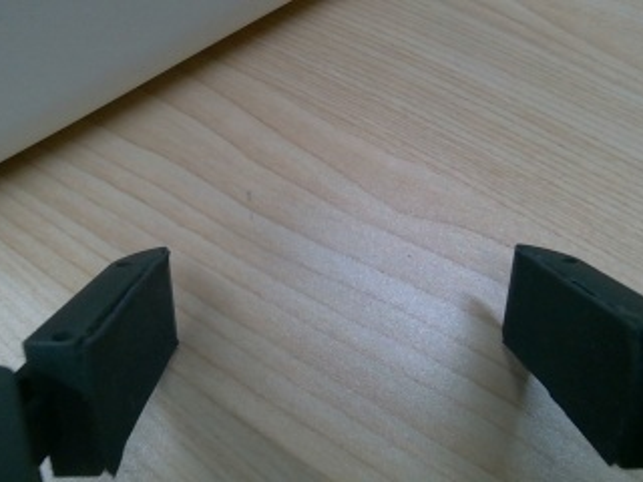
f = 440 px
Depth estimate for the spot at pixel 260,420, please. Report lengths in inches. Around 4 in.
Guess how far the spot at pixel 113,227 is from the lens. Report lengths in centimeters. Around 11 cm.
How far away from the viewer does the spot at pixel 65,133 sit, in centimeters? Around 13 cm.
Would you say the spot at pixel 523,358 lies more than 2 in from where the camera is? Yes.
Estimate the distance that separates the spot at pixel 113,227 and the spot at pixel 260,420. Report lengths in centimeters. Around 6 cm.
